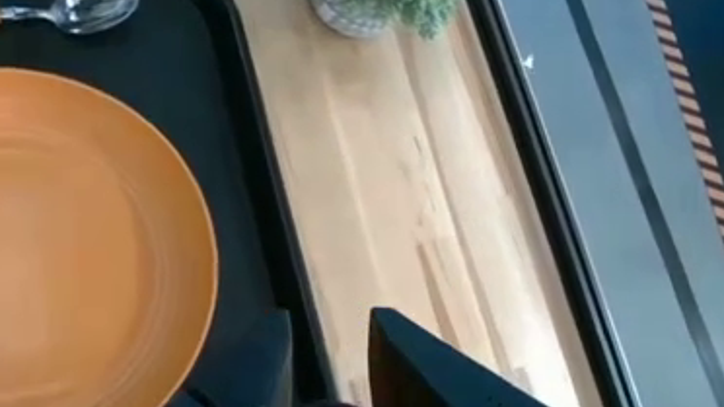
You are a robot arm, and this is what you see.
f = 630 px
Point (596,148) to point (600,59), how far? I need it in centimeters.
32.8

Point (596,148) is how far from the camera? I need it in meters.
1.969

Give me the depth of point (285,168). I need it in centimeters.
49.5

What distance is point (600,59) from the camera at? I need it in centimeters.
210.8

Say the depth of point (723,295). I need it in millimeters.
2013

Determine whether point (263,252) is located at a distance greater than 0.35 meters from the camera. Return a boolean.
True

